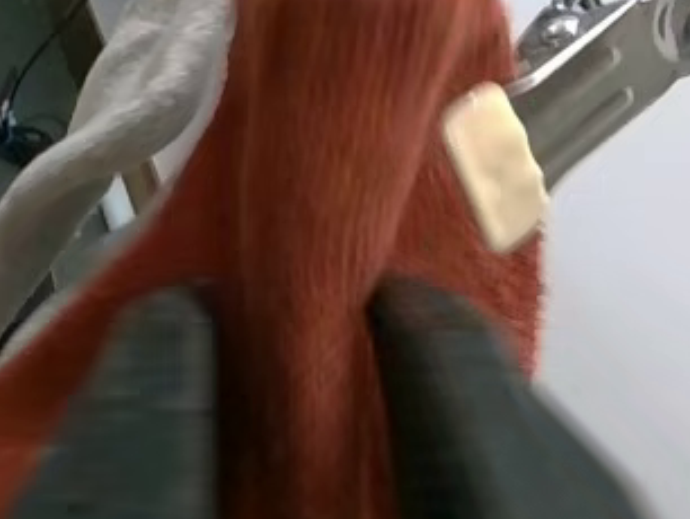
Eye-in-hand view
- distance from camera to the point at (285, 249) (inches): 3.3
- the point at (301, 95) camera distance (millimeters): 81
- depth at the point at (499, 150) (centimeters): 10.5
